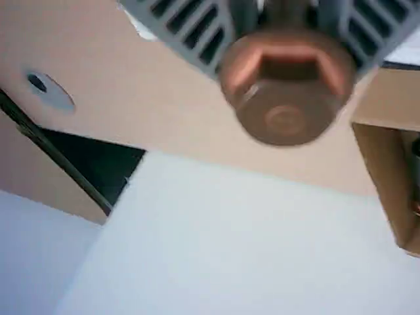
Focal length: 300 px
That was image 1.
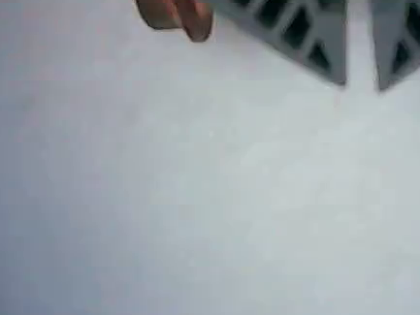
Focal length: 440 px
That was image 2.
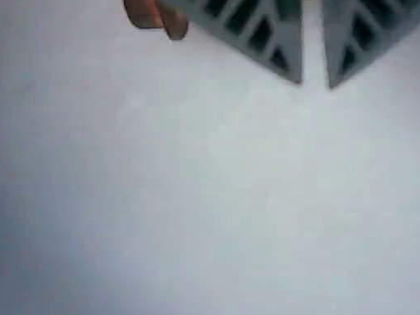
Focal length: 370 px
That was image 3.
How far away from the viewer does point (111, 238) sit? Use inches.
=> roughly 6.6 inches
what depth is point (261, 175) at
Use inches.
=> roughly 7.5 inches
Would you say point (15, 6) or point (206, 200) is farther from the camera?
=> point (15, 6)
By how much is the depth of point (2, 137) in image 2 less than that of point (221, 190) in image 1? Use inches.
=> 10.2 inches
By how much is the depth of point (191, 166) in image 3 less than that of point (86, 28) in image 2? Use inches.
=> 1.2 inches
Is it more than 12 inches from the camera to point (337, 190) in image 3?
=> no
